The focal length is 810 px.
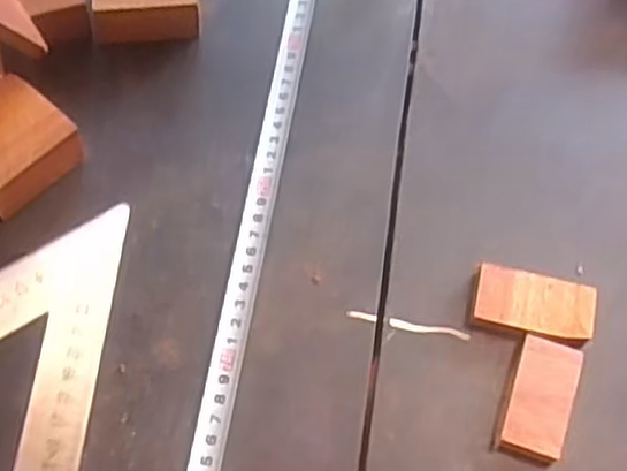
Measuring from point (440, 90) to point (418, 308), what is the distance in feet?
0.443

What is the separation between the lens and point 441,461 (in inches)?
14.75

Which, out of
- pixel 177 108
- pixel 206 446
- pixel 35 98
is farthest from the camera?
pixel 177 108

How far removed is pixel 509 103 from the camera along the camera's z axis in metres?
0.475

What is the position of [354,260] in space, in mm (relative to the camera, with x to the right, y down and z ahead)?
(20, 13, 420)

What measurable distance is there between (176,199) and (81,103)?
0.276ft

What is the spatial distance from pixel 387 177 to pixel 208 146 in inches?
3.86

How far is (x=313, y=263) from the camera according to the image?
417mm

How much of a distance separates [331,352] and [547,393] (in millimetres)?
98

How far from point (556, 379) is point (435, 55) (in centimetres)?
20.0

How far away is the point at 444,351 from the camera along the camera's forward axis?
0.403m

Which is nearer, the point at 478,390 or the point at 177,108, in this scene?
the point at 478,390

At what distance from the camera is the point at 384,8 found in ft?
1.654

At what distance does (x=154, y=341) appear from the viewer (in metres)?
0.388

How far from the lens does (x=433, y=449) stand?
1.237ft

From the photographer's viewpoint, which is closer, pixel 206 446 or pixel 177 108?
pixel 206 446

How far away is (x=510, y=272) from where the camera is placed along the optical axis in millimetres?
416

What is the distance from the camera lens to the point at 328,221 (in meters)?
0.429

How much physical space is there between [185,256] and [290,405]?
0.094 metres

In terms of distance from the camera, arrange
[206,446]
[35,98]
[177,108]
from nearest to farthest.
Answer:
1. [206,446]
2. [35,98]
3. [177,108]

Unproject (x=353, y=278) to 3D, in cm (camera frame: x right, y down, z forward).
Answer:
(1.9, 2.2, 41.6)

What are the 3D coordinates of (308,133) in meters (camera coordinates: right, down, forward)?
(-0.004, -0.056, 0.456)

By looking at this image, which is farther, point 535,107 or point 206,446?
point 535,107
